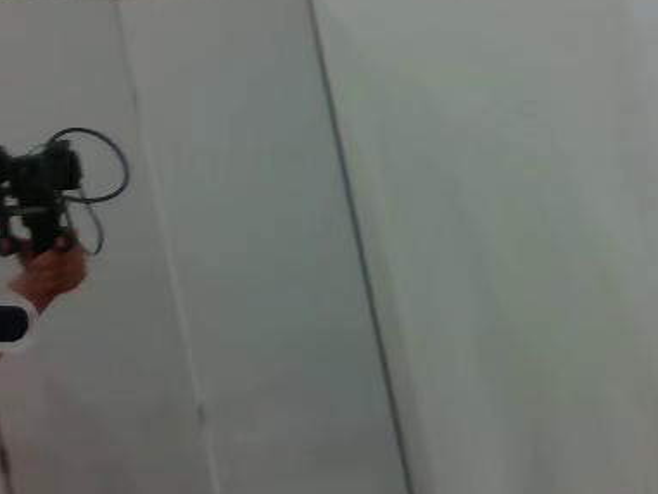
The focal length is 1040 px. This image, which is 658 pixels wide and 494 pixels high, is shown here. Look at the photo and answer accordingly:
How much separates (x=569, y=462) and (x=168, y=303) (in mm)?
795

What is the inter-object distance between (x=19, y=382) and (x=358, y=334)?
541 millimetres

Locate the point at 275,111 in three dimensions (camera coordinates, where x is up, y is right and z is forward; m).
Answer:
(0.216, -0.084, 1.695)

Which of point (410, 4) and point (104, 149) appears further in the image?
point (104, 149)

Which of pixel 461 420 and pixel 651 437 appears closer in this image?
pixel 651 437

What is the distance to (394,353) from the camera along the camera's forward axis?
1616 mm

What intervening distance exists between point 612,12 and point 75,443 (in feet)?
3.860

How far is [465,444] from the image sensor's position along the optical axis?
1410 mm

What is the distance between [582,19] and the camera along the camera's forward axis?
91.9 cm

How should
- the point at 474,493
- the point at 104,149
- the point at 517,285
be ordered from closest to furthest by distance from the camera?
1. the point at 517,285
2. the point at 474,493
3. the point at 104,149

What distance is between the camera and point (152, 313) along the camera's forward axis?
1711 mm

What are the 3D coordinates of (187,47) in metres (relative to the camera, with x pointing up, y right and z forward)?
(0.315, -0.221, 1.698)

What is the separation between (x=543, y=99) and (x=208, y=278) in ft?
2.686

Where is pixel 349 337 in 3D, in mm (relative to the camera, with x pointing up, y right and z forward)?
(-147, 33, 1694)

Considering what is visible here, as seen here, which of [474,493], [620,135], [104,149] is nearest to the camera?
[620,135]

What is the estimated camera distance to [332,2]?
1556 millimetres

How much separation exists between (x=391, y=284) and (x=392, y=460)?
1.038 ft

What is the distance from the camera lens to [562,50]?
96.5cm

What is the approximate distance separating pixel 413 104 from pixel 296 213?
0.407 metres

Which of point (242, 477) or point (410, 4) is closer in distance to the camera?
point (410, 4)

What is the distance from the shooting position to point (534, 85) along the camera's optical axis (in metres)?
1.032

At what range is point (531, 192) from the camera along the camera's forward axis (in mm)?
1090

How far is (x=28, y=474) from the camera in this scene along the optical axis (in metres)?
1.719
